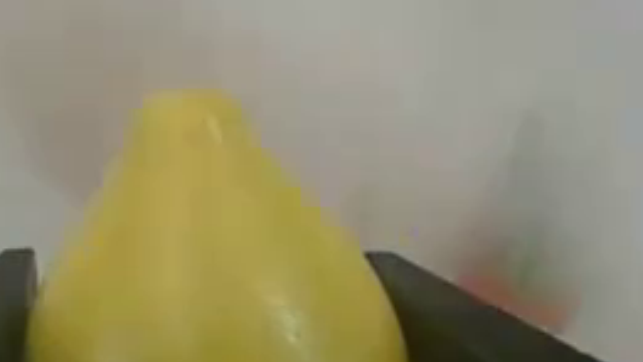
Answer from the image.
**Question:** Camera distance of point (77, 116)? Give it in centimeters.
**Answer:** 18.2

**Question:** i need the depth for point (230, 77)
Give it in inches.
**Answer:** 7.3

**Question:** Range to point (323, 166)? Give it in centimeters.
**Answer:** 19.1

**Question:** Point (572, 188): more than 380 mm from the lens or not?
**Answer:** no

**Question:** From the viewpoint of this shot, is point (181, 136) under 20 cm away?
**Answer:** yes

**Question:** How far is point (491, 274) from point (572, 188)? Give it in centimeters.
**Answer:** 2.7

